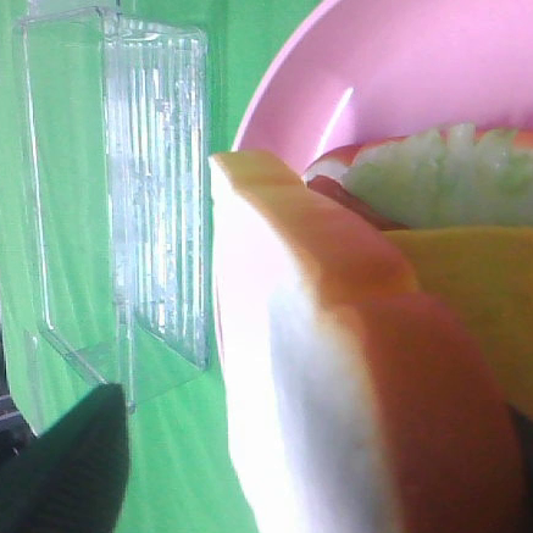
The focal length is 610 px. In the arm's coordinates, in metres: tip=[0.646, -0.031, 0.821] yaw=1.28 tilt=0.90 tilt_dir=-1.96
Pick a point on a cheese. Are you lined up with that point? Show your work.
Cheese: pixel (486, 270)
Where the gripper would land if lowered vertically: (489, 323)
Offset right in the picture ≈ 0.022 m
Offset up in the picture ≈ 0.030 m
Picture right, in the arm's axes = (cos(yaw), sin(yaw)) = (cos(1.28), sin(1.28)) = (0.287, 0.958)
Picture up, in the arm's axes = (-sin(yaw), cos(yaw)) = (-0.958, 0.287)
Move = offset right × picture right + offset up × picture up = 0.022 × (0.287, 0.958) + 0.030 × (-0.958, 0.287) = (-0.022, 0.030) m
Goal = tip + move = (0.646, -0.031) + (-0.022, 0.030) = (0.624, -0.001) m
Length of the move = √((-0.022)² + 0.030²) = 0.037 m
Lined up (within 0.02 m)? 0.037 ≥ 0.02, so no
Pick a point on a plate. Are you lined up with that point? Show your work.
Plate: pixel (395, 62)
Where the gripper would land if lowered vertically: (489, 323)
Offset right in the picture ≈ -0.038 m
Offset up in the picture ≈ 0.070 m
Picture right, in the arm's axes = (cos(yaw), sin(yaw)) = (cos(1.28), sin(1.28)) = (0.287, 0.958)
Picture up, in the arm's axes = (-sin(yaw), cos(yaw)) = (-0.958, 0.287)
Move = offset right × picture right + offset up × picture up = -0.038 × (0.287, 0.958) + 0.070 × (-0.958, 0.287) = (-0.078, -0.016) m
Goal = tip + move = (0.646, -0.031) + (-0.078, -0.016) = (0.568, -0.047) m
Length of the move = √((-0.078)² + (-0.016)²) = 0.080 m
Lined up (within 0.02 m)? 0.080 ≥ 0.02, so no
